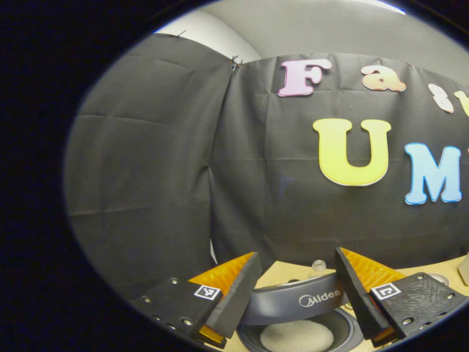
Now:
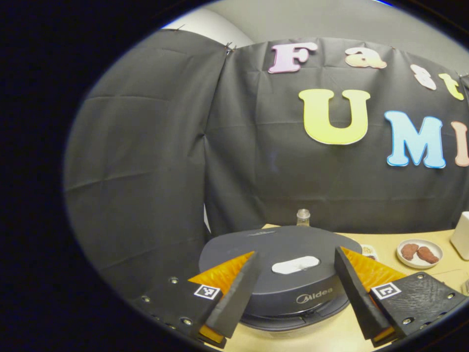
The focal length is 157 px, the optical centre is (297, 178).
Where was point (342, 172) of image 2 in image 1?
[359, 214]
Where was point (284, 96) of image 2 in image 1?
[296, 125]
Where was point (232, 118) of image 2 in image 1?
[239, 149]
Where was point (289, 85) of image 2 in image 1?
[302, 112]
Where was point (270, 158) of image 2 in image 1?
[282, 198]
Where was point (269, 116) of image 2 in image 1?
[279, 149]
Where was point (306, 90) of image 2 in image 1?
[321, 119]
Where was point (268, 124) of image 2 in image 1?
[278, 159]
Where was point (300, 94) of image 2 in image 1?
[315, 124]
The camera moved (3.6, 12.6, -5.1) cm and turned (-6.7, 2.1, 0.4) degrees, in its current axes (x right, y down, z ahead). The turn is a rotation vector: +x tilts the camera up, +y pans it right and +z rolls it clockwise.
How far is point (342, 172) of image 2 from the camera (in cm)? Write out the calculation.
Match in image 1: (359, 214)
Lens distortion: too large to triangulate
Depth by eye ≈ 67.8 cm
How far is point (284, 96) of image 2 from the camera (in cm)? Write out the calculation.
Match in image 1: (296, 125)
Lens distortion: too large to triangulate
Depth by eye ≈ 70.4 cm
